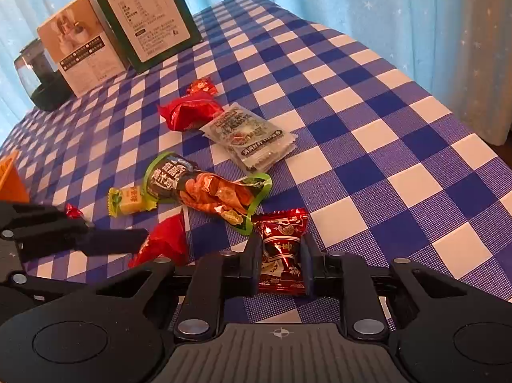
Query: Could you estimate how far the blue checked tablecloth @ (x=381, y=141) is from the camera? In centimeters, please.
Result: 21.5 centimeters
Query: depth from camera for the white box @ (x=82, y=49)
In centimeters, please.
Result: 45.1 centimeters
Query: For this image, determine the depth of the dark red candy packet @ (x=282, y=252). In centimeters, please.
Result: 13.6 centimeters
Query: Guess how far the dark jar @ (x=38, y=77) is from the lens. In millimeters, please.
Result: 499 millimeters
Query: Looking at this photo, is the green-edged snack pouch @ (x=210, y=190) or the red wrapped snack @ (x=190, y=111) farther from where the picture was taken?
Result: The red wrapped snack
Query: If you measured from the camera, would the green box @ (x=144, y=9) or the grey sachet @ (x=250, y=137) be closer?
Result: The grey sachet
